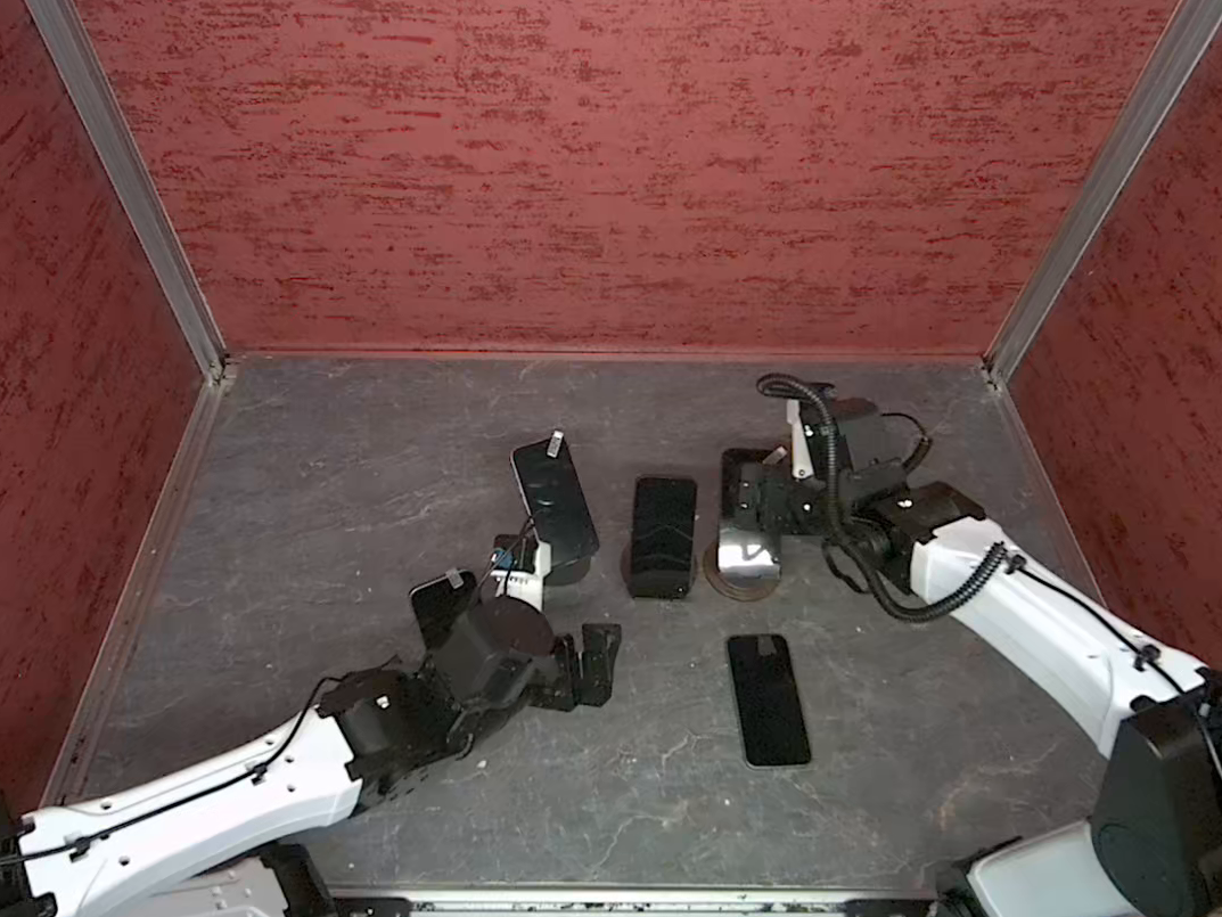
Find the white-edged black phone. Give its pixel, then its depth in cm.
(773, 725), 88.5 cm
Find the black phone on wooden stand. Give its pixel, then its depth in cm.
(663, 508), 95.1 cm
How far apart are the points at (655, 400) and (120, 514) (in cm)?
71.9
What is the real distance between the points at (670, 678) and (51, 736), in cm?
68.5
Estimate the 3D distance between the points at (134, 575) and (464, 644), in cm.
68.6
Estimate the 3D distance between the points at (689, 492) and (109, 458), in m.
0.70
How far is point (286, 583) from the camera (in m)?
1.00
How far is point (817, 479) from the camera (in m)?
0.70
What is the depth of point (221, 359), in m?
1.25
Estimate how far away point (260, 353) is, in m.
1.26
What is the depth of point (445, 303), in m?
1.19
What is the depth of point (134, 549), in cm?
107.7
